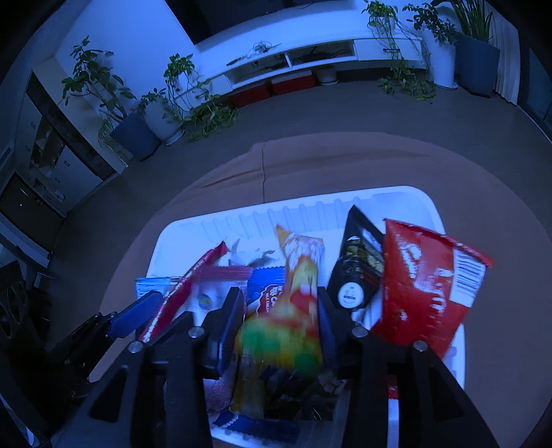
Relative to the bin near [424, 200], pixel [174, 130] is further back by 164 cm.
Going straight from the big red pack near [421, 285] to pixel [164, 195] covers 164 cm.
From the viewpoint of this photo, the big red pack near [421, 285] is 9 cm away.
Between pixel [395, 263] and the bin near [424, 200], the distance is 8 cm.
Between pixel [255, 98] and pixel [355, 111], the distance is 98 cm.
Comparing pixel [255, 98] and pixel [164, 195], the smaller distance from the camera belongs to pixel [164, 195].
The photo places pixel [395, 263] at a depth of 10 cm.
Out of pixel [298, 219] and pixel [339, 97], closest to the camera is pixel [298, 219].
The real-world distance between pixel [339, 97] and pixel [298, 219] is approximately 155 cm.
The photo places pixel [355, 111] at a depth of 111 cm.
